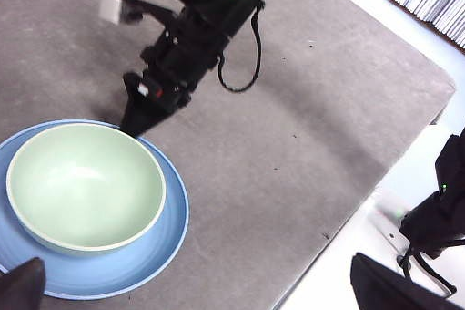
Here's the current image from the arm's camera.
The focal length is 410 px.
How far ahead, along the approach direction, is the black stand at (x=448, y=212) from the gripper fingers? 318mm
What's the spacing between the jaw tips and the bowl at (x=85, y=185)? 327mm
tcp to the plate at (x=167, y=238) along the approach axis, how far 257mm
